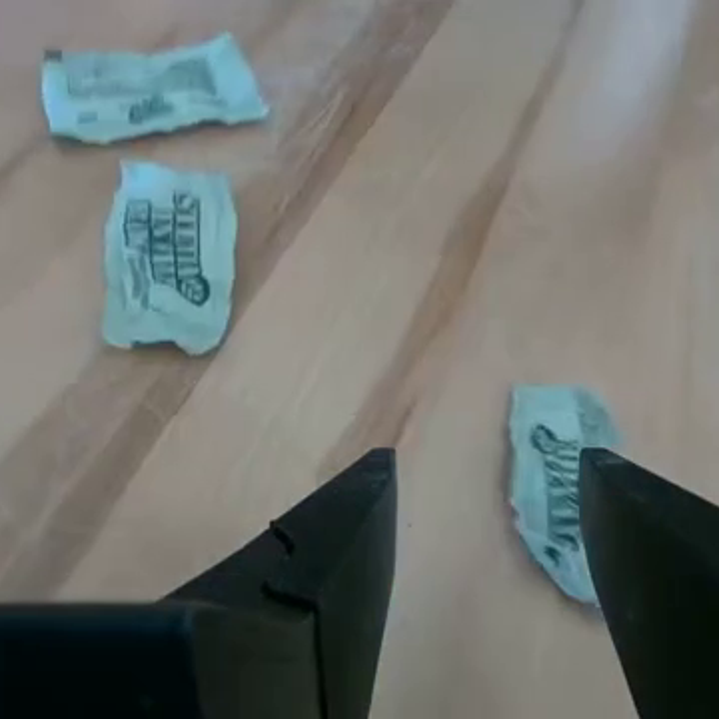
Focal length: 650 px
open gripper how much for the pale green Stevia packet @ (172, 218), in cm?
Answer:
Approximately 2.9cm.
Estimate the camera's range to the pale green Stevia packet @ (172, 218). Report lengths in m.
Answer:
Approximately 0.162m.
